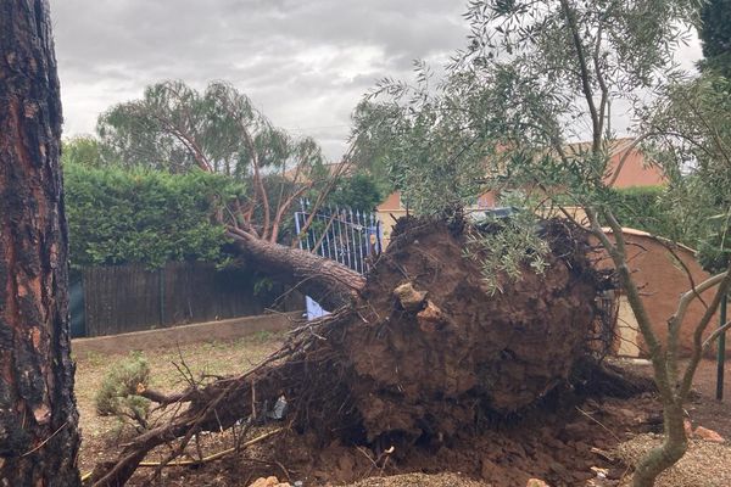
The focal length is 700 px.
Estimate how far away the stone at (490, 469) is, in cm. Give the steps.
Edges: (490, 460), (490, 482)
Real size ~ 14.8 cm
Size in the image = 482 - 460 = 22 px
Distance = focal length * real size / size in the image = 700 * 14.8 / 22 = 470.9 cm
